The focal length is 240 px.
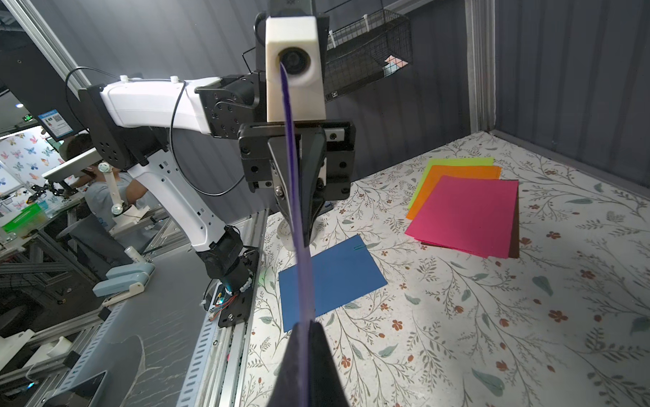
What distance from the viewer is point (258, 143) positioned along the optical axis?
196 millimetres

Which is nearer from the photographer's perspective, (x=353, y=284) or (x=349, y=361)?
(x=349, y=361)

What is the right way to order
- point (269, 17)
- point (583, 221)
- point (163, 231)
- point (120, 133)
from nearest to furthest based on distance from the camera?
1. point (269, 17)
2. point (120, 133)
3. point (583, 221)
4. point (163, 231)

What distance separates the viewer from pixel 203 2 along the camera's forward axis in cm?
56.2

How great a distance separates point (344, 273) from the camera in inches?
19.95

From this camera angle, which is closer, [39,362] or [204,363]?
[204,363]

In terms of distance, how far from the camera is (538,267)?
0.39 metres

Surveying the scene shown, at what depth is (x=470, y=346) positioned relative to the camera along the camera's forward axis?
33.9 centimetres

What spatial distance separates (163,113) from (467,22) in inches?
29.48

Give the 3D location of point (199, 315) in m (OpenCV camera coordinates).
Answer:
(-0.300, 0.246, 0.560)

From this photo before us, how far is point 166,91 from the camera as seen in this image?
31.6cm

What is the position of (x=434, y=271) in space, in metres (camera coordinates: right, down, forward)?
(0.191, 0.112, 0.441)

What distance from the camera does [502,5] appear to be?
1.886 feet

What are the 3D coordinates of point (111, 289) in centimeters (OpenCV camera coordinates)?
(-65.5, 24.4, 70.2)

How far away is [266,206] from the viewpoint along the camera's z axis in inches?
33.88

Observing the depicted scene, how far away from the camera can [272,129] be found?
0.638 feet

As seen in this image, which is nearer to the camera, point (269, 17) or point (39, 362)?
point (269, 17)

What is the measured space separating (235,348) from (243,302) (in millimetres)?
92

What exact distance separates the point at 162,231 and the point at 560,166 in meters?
1.35

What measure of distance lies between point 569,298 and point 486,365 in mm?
144

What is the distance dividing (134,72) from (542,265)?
0.96m

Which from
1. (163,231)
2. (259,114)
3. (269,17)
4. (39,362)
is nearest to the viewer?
(269,17)

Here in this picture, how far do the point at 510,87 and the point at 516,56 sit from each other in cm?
7.1
